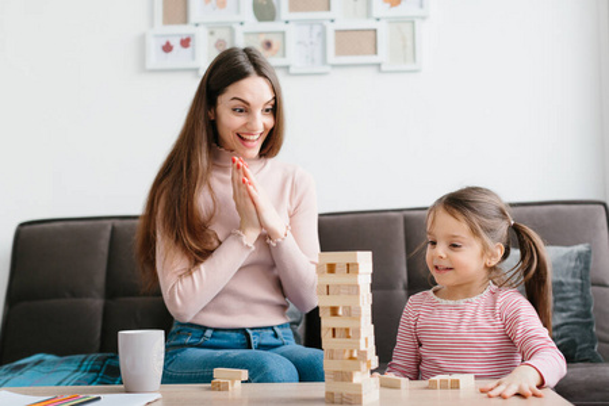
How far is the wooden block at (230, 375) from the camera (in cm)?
117.4
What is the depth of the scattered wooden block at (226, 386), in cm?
114.8
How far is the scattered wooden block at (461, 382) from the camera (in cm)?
111.7
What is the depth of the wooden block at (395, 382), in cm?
114.1
